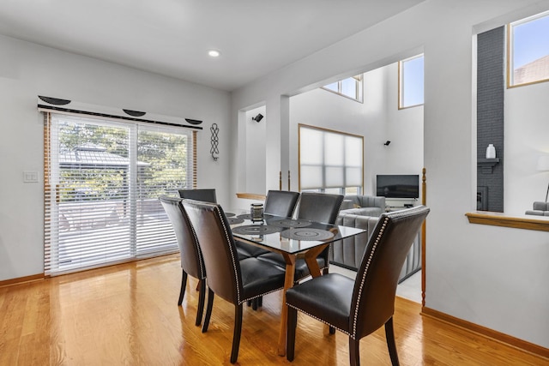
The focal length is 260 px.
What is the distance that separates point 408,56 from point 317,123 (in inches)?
108

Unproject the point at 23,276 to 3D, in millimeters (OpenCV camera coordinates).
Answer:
(-2737, 1020, 2875)

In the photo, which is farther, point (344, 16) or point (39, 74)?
point (39, 74)

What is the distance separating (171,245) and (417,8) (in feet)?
13.3

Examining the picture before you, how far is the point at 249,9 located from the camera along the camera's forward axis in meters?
2.30

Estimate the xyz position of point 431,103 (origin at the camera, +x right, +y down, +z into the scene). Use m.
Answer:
(1.30, -0.66, 2.18)

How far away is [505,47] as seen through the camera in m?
4.94

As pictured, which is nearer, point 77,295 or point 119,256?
point 77,295

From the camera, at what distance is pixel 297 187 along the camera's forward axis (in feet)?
12.8

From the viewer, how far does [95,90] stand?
10.7 ft

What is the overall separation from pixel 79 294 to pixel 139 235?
1097mm

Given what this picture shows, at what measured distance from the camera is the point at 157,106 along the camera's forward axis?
3.75 meters

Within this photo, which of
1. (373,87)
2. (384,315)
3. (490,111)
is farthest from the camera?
(373,87)

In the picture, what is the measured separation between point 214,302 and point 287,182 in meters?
1.83

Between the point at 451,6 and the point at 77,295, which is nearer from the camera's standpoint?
the point at 451,6

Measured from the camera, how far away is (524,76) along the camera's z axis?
4.75 metres

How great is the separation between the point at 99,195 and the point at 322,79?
10.1 ft

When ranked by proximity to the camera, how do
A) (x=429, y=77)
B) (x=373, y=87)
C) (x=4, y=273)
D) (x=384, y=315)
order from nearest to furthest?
1. (x=384, y=315)
2. (x=429, y=77)
3. (x=4, y=273)
4. (x=373, y=87)

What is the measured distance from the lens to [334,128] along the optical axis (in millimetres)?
5574

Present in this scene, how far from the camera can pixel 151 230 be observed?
3.73 m

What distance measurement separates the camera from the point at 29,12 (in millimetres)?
2316

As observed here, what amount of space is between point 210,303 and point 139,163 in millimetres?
2459

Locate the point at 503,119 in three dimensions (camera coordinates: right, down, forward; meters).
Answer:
(4.27, -1.18, 4.90)
